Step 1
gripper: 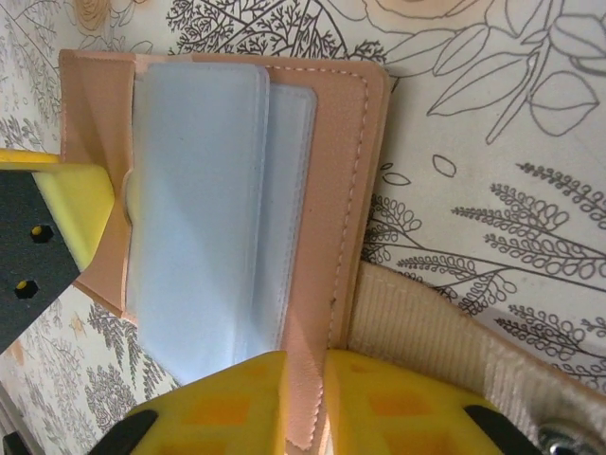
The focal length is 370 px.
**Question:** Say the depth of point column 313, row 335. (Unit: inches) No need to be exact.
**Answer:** roughly 4in

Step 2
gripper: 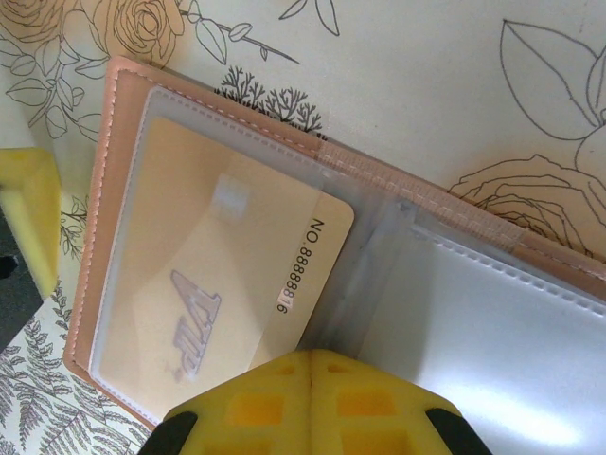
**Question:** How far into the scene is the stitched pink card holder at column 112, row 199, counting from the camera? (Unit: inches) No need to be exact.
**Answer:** roughly 4in

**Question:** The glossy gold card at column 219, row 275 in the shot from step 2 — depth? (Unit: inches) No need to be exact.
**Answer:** roughly 4in

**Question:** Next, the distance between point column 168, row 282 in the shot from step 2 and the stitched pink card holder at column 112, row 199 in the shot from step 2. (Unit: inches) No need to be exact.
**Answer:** roughly 1in

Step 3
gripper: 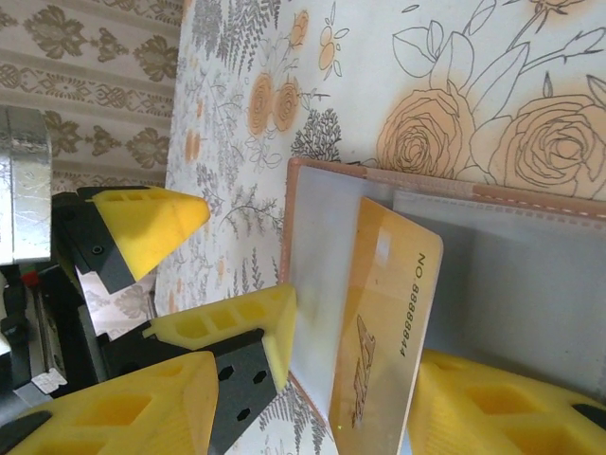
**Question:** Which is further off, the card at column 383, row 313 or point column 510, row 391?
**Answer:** the card at column 383, row 313

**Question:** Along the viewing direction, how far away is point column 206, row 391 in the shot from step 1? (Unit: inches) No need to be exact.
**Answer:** roughly 3in

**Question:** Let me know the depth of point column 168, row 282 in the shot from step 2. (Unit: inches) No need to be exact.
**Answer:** roughly 4in

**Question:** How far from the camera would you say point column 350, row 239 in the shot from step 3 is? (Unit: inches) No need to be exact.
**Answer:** roughly 5in

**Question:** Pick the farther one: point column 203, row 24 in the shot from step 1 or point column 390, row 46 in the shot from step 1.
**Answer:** point column 203, row 24 in the shot from step 1

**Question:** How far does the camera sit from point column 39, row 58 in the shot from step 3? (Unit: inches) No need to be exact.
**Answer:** roughly 20in

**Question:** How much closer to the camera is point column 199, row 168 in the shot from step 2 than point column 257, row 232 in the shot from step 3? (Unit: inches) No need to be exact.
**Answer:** 5in

